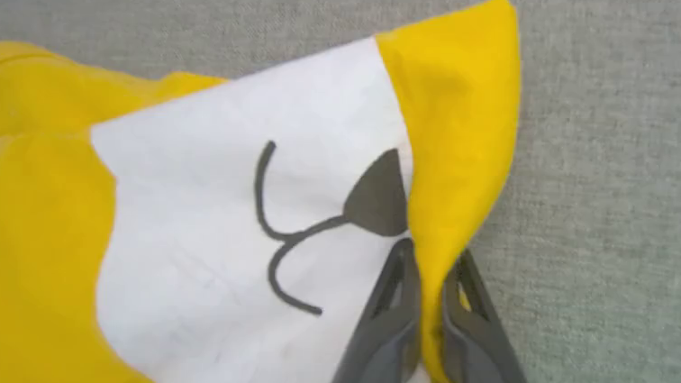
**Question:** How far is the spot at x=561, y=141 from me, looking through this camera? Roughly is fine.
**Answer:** 10 cm.

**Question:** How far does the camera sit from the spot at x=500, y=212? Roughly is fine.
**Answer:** 10 cm.

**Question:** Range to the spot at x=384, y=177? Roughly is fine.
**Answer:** 10 cm.

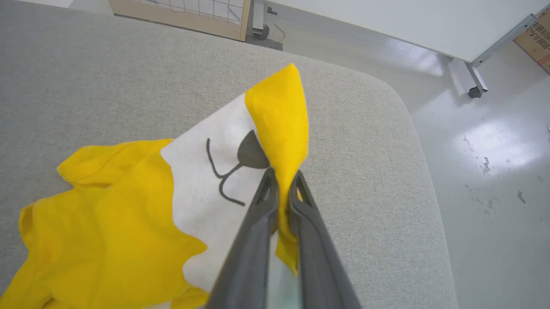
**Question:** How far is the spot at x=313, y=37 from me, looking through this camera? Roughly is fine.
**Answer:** 96 cm.

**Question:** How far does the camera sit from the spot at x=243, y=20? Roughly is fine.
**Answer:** 75 cm.

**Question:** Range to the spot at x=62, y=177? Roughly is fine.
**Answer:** 17 cm.

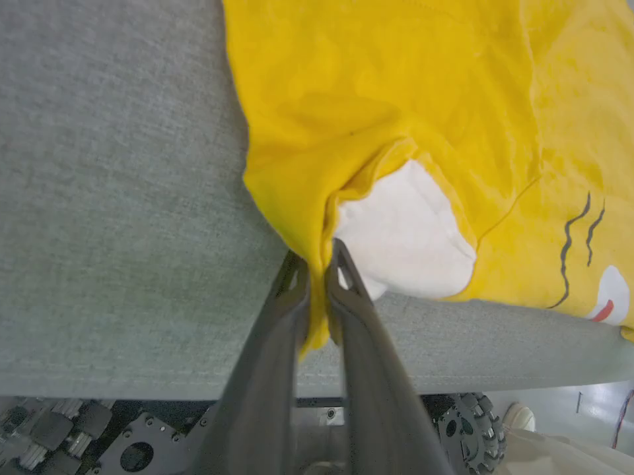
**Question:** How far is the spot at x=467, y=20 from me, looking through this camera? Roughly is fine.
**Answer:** 13 cm.

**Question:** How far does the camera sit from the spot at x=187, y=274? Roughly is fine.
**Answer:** 10 cm.

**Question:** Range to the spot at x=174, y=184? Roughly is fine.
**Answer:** 9 cm.

